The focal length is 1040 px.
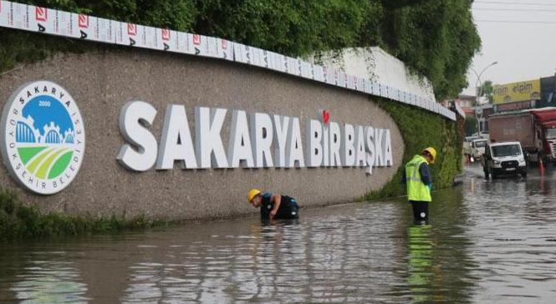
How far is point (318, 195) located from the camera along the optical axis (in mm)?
29220

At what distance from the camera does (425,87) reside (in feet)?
155

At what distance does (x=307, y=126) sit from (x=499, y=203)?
5752mm

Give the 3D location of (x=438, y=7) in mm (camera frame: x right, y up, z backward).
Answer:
(6607, 5937, -42961)

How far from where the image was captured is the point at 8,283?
9.86 m

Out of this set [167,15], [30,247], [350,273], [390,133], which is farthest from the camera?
[390,133]

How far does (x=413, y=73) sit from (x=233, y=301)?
37.4 m

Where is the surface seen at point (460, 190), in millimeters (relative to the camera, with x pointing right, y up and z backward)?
(7228, -1509, -41367)

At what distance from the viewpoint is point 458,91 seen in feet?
183

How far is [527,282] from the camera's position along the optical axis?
993 cm

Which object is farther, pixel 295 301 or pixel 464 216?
pixel 464 216

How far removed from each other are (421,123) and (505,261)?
95.3ft

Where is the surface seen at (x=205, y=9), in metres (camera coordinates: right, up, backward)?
(-1.73, 3.38, -24.67)

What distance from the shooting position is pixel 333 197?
3049 cm

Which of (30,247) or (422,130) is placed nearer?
(30,247)

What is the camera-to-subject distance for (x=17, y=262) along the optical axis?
39.9 feet

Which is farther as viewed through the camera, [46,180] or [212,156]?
[212,156]

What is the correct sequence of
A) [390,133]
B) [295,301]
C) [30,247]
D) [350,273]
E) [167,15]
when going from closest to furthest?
[295,301] < [350,273] < [30,247] < [167,15] < [390,133]

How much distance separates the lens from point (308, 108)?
1132 inches

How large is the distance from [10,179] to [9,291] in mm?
7815

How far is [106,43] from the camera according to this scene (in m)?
19.2

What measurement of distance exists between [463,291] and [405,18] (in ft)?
109

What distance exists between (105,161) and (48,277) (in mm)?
8807
